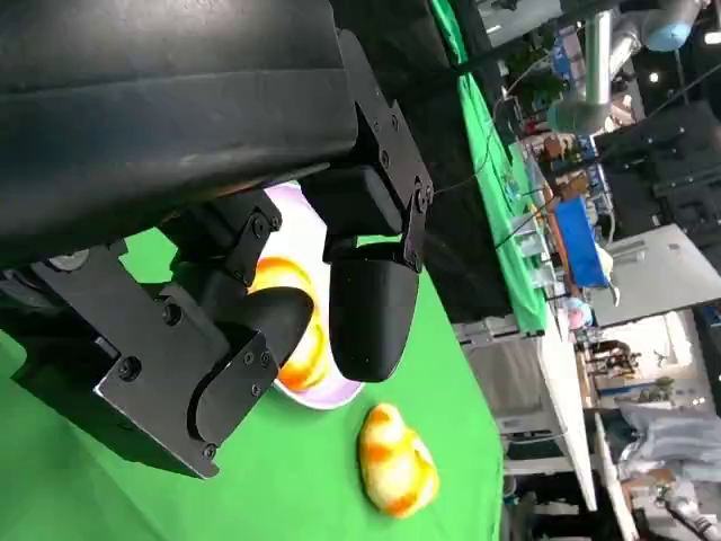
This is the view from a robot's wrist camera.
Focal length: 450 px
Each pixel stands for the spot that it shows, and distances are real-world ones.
Distance between the spot at pixel (x=472, y=340) and the spot at pixel (x=5, y=453) please
Answer in a sentence.
The distance of the spot at pixel (x=472, y=340) from the spot at pixel (x=5, y=453) is about 1.14 metres.
Distance between the spot at pixel (x=358, y=504) and the spot at pixel (x=669, y=123) please
Answer in a sentence.
The distance of the spot at pixel (x=358, y=504) from the spot at pixel (x=669, y=123) is about 2.52 metres.
Distance between the spot at pixel (x=469, y=179) and the spot at pixel (x=542, y=372) please
Answer in a sentence.
The distance of the spot at pixel (x=469, y=179) from the spot at pixel (x=542, y=372) is about 0.62 metres.
Tell me the distance between the camera and the spot at pixel (x=358, y=504). Answer in a sentence.
The spot at pixel (x=358, y=504) appears at a camera distance of 0.40 metres.
How far is the spot at pixel (x=542, y=372) from where the picture was taken? Answer in a sentence.
Along the camera's viewing axis, the spot at pixel (x=542, y=372) is 1.27 metres out.
Need the farther of the spot at pixel (x=472, y=340) and the spot at pixel (x=5, y=453) from the camera. Answer in a sentence.
Between the spot at pixel (x=472, y=340) and the spot at pixel (x=5, y=453), the more distant from the lens is the spot at pixel (x=472, y=340).
The spot at pixel (x=469, y=179) or the spot at pixel (x=702, y=192), which one's closer? Answer in a sentence.
In this photo, of the spot at pixel (x=702, y=192) and the spot at pixel (x=469, y=179), the one closer to the camera is the spot at pixel (x=469, y=179).
i need the depth for the spot at pixel (x=669, y=123)
Answer in a sentence.
In this image, the depth of the spot at pixel (x=669, y=123) is roughly 2.17 metres.
